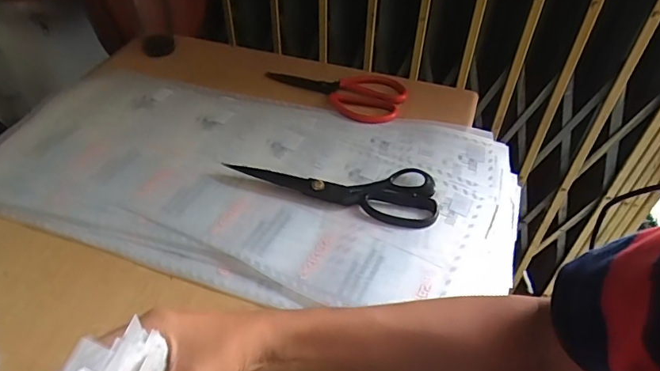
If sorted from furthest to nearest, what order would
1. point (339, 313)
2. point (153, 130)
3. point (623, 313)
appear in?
1. point (153, 130)
2. point (339, 313)
3. point (623, 313)

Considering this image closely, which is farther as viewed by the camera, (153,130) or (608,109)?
(608,109)

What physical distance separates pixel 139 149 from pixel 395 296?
1.183 ft

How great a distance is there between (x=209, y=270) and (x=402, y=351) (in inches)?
8.15

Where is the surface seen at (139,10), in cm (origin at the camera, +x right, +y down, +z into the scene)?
(-29.5, -27.1, 70.9)

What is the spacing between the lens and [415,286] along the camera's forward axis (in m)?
0.451

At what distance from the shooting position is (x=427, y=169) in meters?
0.562

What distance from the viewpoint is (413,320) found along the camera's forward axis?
1.192ft

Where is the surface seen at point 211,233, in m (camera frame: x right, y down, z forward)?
(-0.125, 0.051, 0.484)

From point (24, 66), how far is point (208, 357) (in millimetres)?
750

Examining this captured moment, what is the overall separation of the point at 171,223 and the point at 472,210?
0.333 meters

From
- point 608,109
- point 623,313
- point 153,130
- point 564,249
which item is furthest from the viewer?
point 564,249

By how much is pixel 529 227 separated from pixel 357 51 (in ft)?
1.933

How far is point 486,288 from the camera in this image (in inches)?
18.02

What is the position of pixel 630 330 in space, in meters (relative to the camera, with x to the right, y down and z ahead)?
(0.178, 0.086, 0.281)

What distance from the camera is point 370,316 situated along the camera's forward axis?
1.185ft

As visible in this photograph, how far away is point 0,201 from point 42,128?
123 millimetres

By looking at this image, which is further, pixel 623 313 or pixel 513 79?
pixel 513 79

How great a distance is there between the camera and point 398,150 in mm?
585

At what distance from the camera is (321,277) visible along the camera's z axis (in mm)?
456

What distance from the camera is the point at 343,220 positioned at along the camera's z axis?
1.656 feet

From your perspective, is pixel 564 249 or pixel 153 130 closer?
pixel 153 130

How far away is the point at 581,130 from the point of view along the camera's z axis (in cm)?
91.0
